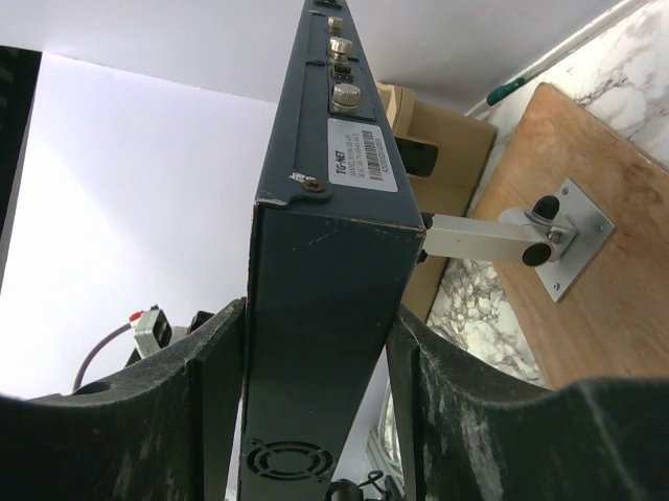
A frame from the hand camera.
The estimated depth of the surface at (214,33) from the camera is 71.1 centimetres.
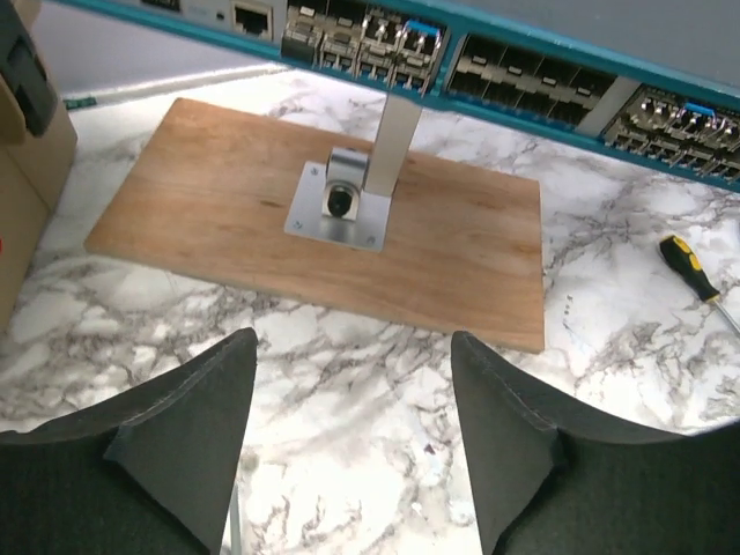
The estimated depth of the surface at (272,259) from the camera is 43.3 centimetres.
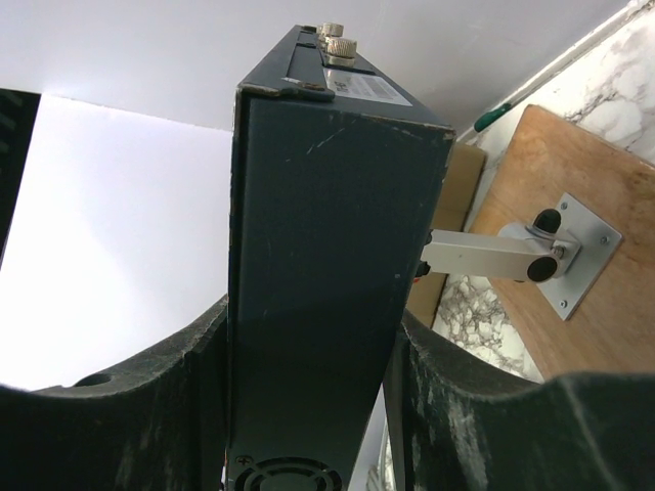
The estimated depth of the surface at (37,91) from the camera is 93.2 centimetres.
